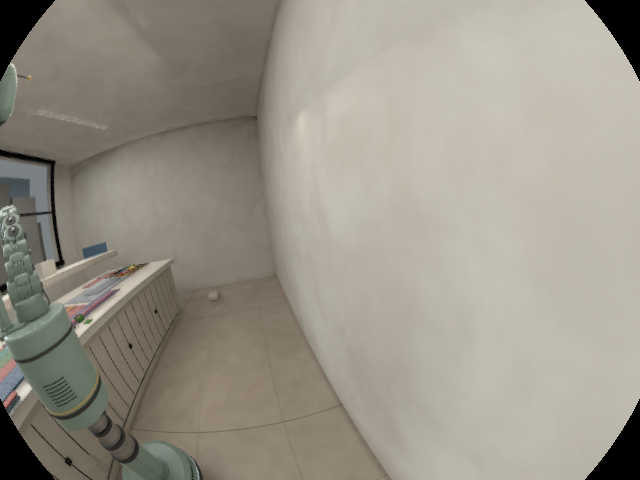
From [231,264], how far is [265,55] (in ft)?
10.795

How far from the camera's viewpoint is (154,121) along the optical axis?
2365 millimetres

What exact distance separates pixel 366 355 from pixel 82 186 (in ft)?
17.817

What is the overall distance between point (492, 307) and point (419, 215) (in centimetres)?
21.2

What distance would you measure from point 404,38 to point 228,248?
3.811 metres

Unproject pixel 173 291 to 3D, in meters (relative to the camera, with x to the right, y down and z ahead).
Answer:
(-2.035, 0.715, 2.454)

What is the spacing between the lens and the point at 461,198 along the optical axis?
0.902ft

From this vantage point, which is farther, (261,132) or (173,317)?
(261,132)

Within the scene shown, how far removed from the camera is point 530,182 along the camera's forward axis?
0.162 metres

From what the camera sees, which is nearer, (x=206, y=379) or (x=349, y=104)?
(x=349, y=104)

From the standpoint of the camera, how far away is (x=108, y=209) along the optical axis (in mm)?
2654

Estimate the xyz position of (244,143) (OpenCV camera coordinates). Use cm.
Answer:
(-133.8, -171.1, 339.6)

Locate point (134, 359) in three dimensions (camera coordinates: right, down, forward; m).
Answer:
(-1.568, 1.010, 1.134)

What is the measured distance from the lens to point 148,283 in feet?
5.878

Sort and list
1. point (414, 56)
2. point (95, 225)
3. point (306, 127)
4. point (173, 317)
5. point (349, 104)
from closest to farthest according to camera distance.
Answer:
point (414, 56) < point (349, 104) < point (306, 127) < point (173, 317) < point (95, 225)

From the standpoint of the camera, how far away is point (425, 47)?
23.2cm

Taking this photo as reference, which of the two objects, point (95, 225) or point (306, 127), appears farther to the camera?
point (95, 225)

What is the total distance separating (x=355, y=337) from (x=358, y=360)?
11.3 centimetres

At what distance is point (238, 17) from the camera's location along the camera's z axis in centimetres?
101.5

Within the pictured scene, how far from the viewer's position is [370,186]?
518 mm

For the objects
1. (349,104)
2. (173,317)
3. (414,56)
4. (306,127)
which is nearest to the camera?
(414,56)

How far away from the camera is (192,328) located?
215.8 cm

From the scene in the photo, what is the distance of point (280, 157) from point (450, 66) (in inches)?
62.02
